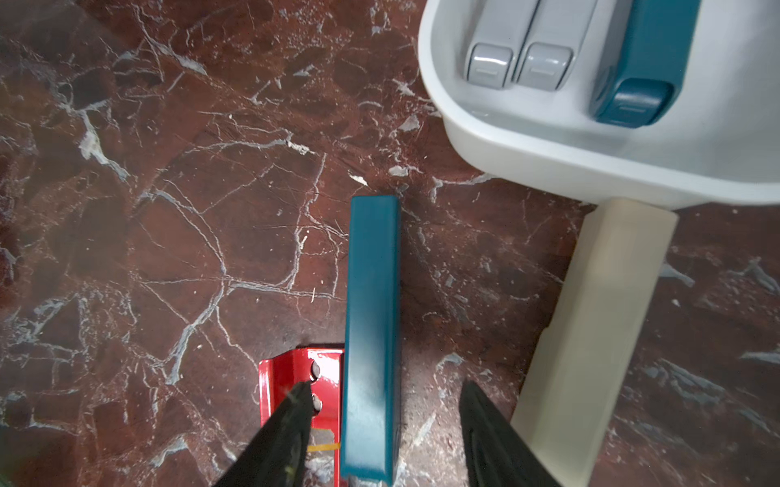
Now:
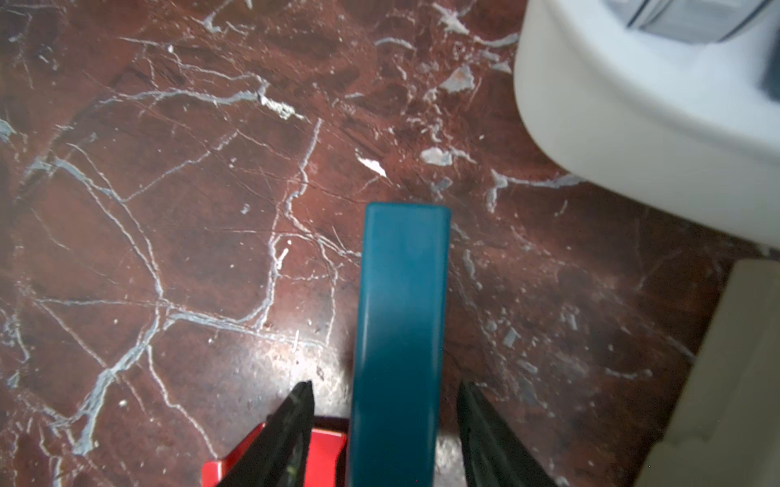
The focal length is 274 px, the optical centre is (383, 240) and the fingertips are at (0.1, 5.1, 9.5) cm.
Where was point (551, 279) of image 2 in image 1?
[472, 241]
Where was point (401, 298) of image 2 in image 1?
[372, 259]
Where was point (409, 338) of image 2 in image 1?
[377, 285]
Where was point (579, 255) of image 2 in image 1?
[489, 225]
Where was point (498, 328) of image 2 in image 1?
[441, 275]
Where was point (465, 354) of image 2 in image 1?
[422, 293]
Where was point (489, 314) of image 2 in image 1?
[435, 267]
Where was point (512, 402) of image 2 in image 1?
[453, 322]
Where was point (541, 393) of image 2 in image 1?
[471, 314]
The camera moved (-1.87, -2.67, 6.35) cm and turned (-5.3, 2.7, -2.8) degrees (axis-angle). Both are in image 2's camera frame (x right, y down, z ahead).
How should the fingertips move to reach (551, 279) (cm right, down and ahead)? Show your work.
Same point in image 1: (472, 241)
Lens distortion: small
Corrected for the turn = (472, 241) rotated by (5.3, -2.7, 2.8) degrees = (459, 220)
Disparity in x = 459 − 551 = -92 px
Pixels from centre = 459 − 383 = 76 px
Depth = (focal length × move right − pixels from centre × move ahead) ÷ disparity = (274 × (-1.87) − 76 × 6.35) ÷ (-92) = (-512.38 − 482.6) ÷ (-92) = -994.98 ÷ (-92) = 10.8 cm
Right of the camera = (x − centre x) × depth ÷ focal length = (551 − 383) × 10.8 ÷ 274 = 6.6 cm
Down from the camera = (y − centre y) × depth ÷ focal length = (279 − 240) × 10.8 ÷ 274 = 1.5 cm
From the fingertips = (right, down, depth) − fingertips = (6.6, 1.5, 10.8) − (0.1, 5.1, 9.5) = (6.5, -3.6, 1.3) cm
Would the fingertips close on that exact spot? no
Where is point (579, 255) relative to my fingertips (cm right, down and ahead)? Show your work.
Same point in image 1: (489, 225)
Lens distortion: small
Corrected for the turn = (489, 225) rotated by (5.3, -2.7, 2.8) degrees = (476, 205)
Disparity in x = 476 − 579 = -103 px
Pixels from centre = 476 − 383 = 93 px
Depth = (focal length × move right − pixels from centre × move ahead) ÷ disparity = (274 × (-1.87) − 93 × 6.35) ÷ (-103) = (-512.38 − 590.55) ÷ (-103) = -1102.93 ÷ (-103) = 10.7 cm
Right of the camera = (x − centre x) × depth ÷ focal length = (579 − 383) × 10.7 ÷ 274 = 7.7 cm
Down from the camera = (y − centre y) × depth ÷ focal length = (255 − 240) × 10.7 ÷ 274 = 0.6 cm
From the fingertips = (right, down, depth) − fingertips = (7.7, 0.6, 10.7) − (0.1, 5.1, 9.5) = (7.6, -4.5, 1.2) cm
Would the fingertips close on that exact spot? no
